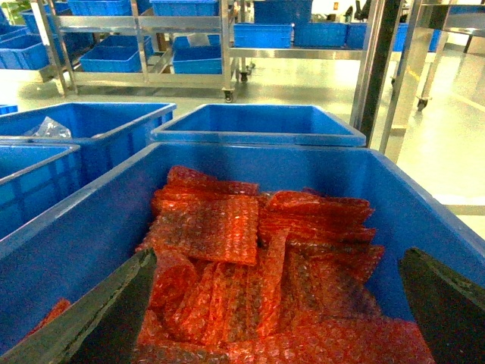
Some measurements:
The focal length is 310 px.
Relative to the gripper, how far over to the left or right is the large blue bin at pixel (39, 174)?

28.5 centimetres left.

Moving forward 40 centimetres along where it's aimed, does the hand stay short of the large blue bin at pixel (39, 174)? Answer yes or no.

No.

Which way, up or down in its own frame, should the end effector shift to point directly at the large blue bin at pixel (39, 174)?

Down.

